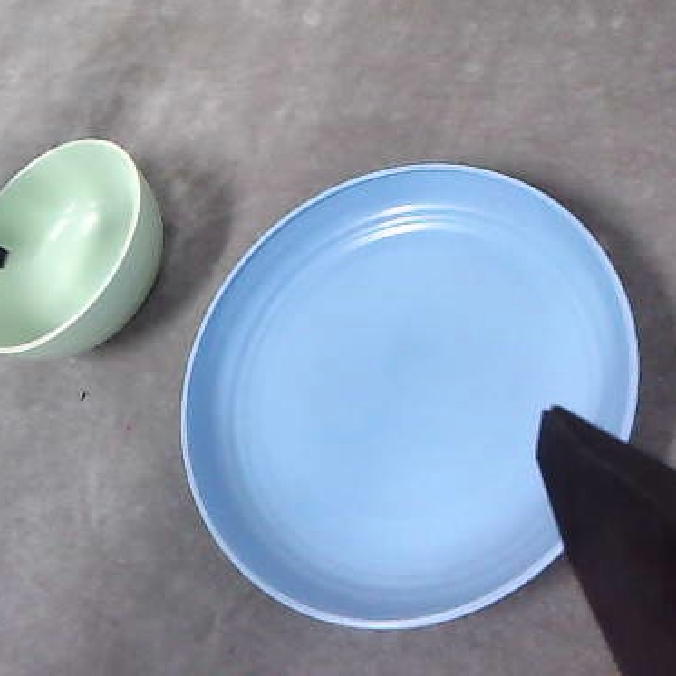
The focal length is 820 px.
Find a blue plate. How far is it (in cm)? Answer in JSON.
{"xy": [415, 395], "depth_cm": 34.8}
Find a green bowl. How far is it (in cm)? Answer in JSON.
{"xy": [64, 251], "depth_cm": 53.2}
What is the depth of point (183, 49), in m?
0.571
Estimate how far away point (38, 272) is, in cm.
53.0
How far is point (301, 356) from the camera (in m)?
0.386
